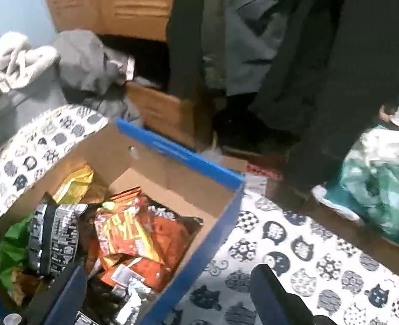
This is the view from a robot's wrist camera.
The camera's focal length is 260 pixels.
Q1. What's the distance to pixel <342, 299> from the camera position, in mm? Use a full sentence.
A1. The camera is separated from pixel <342, 299> by 294 mm.

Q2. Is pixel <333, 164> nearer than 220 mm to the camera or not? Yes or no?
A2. no

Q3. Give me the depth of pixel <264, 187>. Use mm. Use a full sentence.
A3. The camera is separated from pixel <264, 187> by 724 mm.

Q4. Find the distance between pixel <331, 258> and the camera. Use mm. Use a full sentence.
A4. Along the camera's viewing axis, pixel <331, 258> is 327 mm out.

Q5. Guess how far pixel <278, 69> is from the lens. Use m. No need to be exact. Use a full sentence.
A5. The camera is separated from pixel <278, 69> by 0.53 m.

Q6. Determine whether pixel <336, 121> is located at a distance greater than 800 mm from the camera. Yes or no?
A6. no

